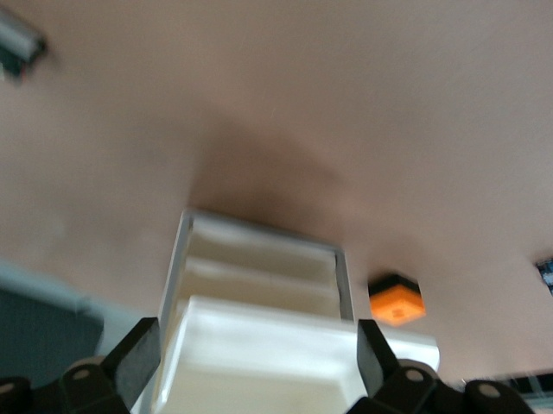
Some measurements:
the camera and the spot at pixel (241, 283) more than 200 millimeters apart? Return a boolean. true
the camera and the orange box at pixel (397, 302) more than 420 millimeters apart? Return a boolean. true
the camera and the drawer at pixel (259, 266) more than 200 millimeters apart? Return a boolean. true
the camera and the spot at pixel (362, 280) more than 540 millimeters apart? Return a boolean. true
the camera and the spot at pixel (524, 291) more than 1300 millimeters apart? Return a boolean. false
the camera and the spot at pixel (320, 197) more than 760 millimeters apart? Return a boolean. false
